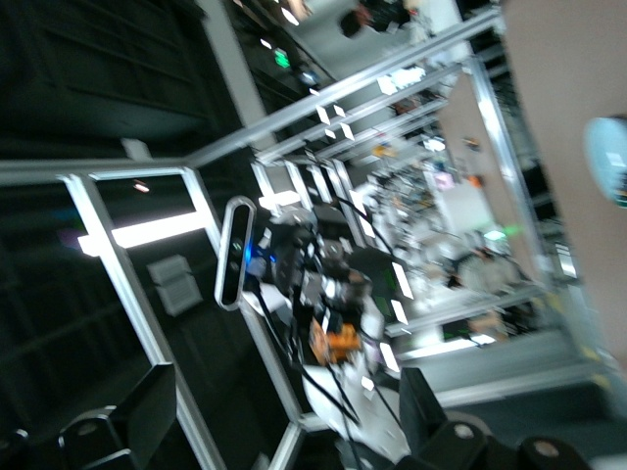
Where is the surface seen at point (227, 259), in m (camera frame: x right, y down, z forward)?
(-0.094, 0.025, 0.405)

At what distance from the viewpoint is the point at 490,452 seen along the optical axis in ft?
0.327

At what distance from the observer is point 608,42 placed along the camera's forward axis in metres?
0.637

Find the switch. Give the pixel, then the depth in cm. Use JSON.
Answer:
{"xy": [338, 340], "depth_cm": 37.0}

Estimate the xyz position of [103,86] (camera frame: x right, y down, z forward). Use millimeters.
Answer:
(-1955, -1380, 3454)

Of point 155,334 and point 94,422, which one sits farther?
point 155,334

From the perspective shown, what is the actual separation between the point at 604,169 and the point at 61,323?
321.3 cm

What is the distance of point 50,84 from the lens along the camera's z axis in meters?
2.846

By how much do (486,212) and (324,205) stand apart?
2361 mm

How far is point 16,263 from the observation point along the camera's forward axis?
252.5cm

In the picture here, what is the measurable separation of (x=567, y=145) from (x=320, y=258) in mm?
892

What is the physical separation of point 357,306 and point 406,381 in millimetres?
239

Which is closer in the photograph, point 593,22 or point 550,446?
point 550,446

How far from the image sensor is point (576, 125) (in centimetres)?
86.5

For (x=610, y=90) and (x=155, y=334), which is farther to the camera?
(x=155, y=334)

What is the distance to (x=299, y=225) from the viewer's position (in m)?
0.389

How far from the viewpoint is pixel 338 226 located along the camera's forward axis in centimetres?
39.3

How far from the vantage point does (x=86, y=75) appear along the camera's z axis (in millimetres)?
3300
